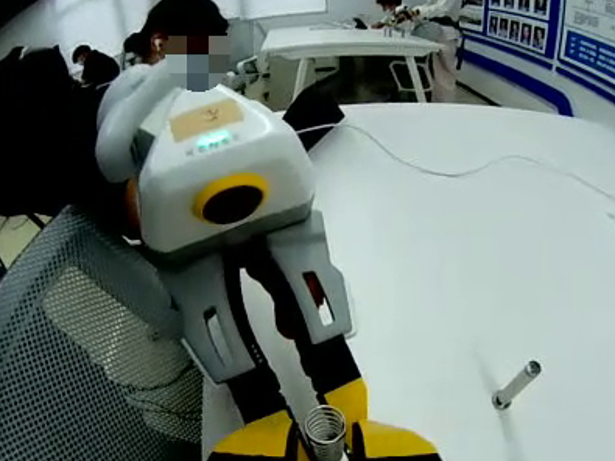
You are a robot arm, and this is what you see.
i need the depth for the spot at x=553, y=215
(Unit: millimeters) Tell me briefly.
Approximately 368 mm.
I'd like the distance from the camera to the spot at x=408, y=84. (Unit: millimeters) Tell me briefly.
2194 mm.
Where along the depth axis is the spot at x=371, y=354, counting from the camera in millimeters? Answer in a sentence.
The camera is 247 mm from the spot at x=371, y=354.
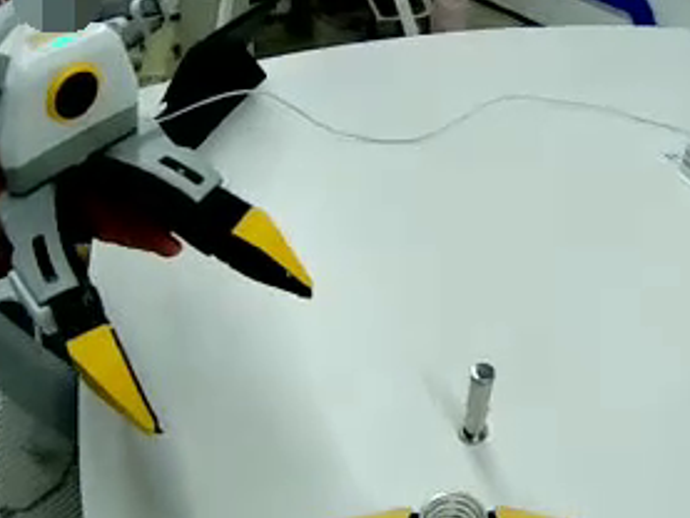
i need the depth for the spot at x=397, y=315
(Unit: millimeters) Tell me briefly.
Approximately 352 mm.
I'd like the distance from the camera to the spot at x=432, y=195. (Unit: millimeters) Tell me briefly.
457 mm.
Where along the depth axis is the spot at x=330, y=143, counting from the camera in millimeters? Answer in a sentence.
The camera is 546 mm from the spot at x=330, y=143.
